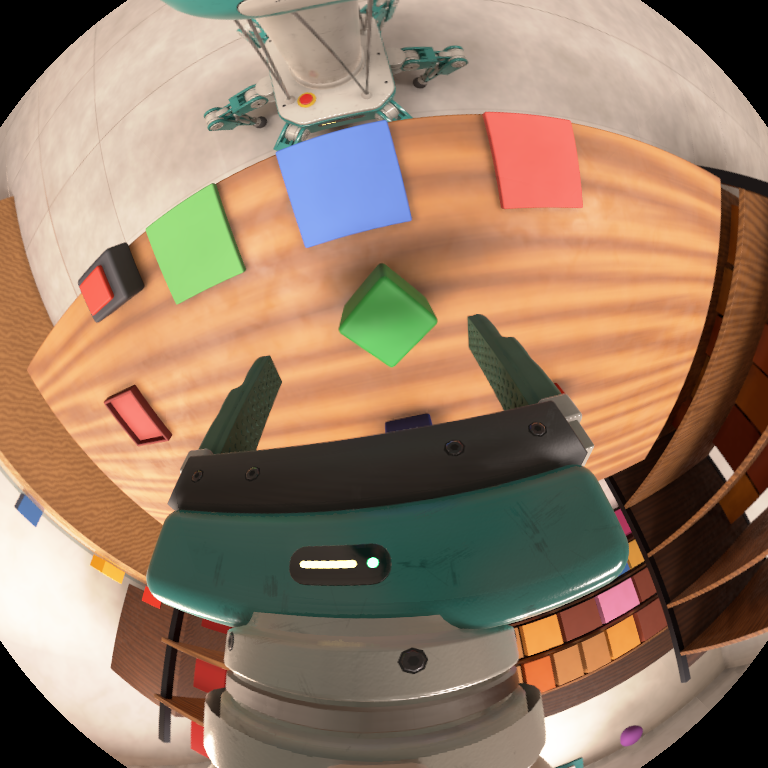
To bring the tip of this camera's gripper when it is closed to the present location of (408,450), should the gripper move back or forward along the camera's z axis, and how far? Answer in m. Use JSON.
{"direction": "back", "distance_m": 0.090}

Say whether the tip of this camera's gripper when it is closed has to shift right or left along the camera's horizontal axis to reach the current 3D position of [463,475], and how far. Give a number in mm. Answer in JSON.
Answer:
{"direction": "right", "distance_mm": 25}

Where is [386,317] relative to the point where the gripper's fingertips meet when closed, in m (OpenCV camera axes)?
(0.010, -0.028, 0.043)

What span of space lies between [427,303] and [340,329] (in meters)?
0.074

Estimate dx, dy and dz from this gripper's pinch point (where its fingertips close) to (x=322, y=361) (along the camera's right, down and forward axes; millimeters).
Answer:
(-54, -4, 126)

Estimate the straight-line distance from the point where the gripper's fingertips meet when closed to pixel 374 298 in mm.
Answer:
53

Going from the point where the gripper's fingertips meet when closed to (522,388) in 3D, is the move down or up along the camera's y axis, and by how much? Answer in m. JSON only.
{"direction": "down", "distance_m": 0.021}

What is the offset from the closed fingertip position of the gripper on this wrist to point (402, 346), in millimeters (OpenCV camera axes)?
(23, -9, 58)

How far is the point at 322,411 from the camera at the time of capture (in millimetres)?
317

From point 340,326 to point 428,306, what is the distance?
0.230 ft

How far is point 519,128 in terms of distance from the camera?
0.460 feet

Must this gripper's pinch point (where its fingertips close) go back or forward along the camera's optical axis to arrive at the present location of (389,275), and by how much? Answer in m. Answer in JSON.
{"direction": "forward", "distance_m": 0.039}

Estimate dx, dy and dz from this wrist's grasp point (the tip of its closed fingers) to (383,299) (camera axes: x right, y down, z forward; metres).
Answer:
(0.008, -0.039, 0.035)

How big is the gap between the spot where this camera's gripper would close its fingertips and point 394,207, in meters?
0.125

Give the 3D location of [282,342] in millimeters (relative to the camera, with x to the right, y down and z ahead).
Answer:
(-101, -41, 262)

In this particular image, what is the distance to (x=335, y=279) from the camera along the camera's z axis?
22.9cm

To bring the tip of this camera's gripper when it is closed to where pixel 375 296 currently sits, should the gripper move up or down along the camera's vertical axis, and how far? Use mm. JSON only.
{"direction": "up", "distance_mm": 41}

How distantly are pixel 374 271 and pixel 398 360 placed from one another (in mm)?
75

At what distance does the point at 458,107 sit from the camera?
1.932ft

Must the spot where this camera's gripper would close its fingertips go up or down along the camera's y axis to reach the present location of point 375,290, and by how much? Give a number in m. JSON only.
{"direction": "up", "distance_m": 0.045}
